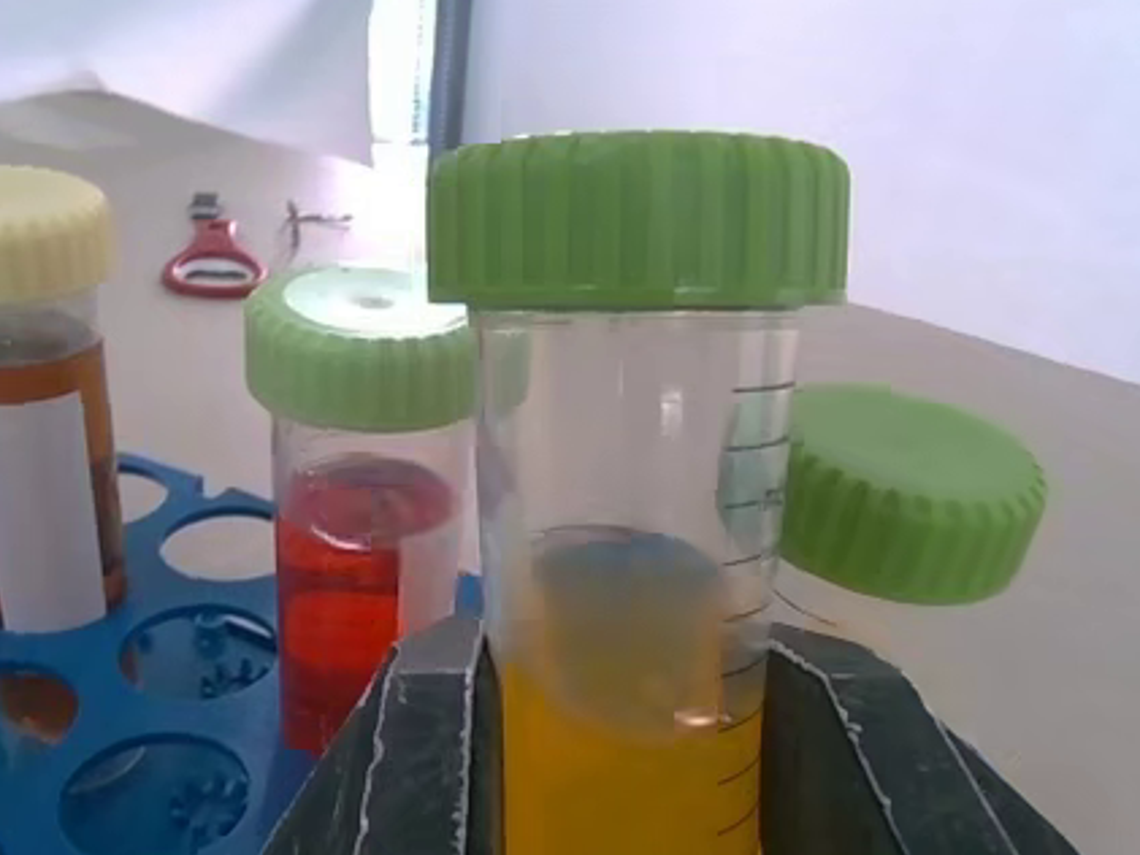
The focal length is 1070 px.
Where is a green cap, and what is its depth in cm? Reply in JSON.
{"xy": [583, 220], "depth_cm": 7.2}
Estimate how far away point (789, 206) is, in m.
0.074
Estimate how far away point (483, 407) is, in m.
0.086
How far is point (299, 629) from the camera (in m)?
0.166
